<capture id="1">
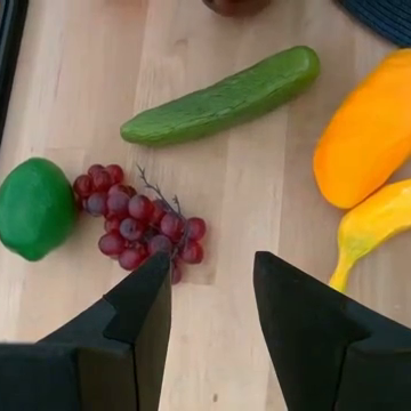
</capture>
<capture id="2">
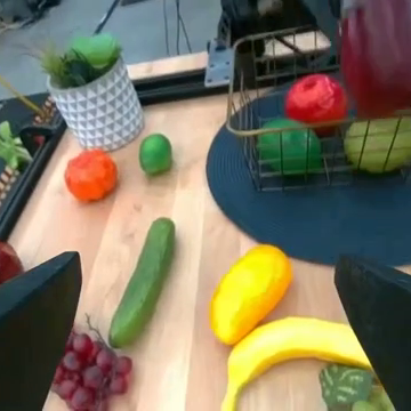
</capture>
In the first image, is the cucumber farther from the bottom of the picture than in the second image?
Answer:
yes
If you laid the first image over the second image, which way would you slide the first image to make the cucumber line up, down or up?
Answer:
down
